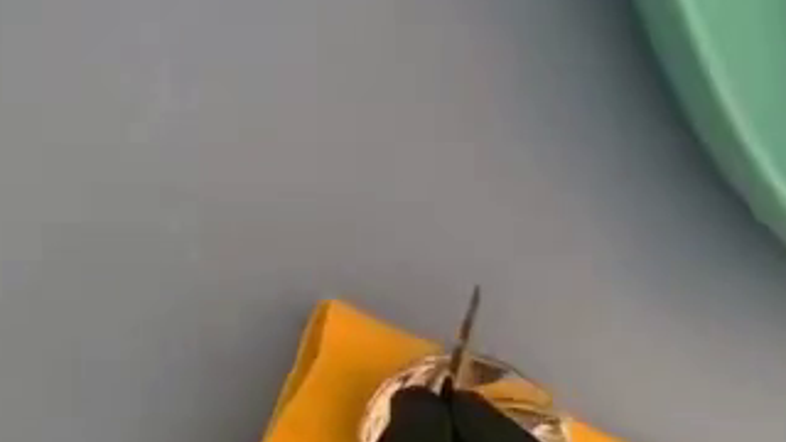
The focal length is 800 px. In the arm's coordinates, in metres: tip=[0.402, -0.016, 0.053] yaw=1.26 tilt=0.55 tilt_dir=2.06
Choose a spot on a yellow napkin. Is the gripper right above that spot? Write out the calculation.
Yellow napkin: at (352, 352)
Where the gripper would land: (321, 387)
Offset right in the image: about 0.006 m
Offset up in the image: about 0.006 m
Image right, in the arm's axes = (cos(yaw), sin(yaw)) = (cos(1.26), sin(1.26)) = (0.306, 0.952)
Image up, in the arm's axes = (-sin(yaw), cos(yaw)) = (-0.952, 0.306)
Move = offset right * image right + offset up * image up = 0.006 * (0.306, 0.952) + 0.006 * (-0.952, 0.306) = (-0.004, 0.008) m
New position = tip + move = (0.402, -0.016) + (-0.004, 0.008) = (0.398, -0.008) m
Length of the move = sqrt((-0.004)^2 + 0.008^2) = 0.009 m
Lined up (within 0.02 m)? 0.009 < 0.02, so yes
